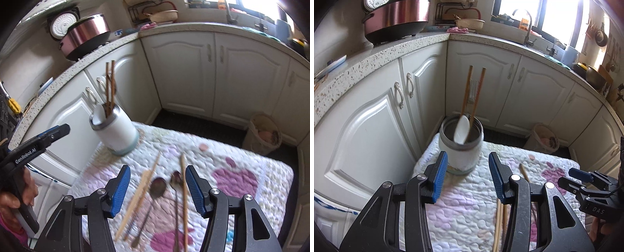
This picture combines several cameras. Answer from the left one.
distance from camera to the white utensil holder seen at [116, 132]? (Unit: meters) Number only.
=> 0.272
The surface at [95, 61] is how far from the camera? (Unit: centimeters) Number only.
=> 40.6
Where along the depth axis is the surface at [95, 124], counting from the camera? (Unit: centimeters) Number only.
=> 25.2
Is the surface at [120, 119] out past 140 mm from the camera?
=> Yes
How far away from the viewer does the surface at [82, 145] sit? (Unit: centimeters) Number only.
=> 48.9
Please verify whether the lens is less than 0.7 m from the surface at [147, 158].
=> Yes
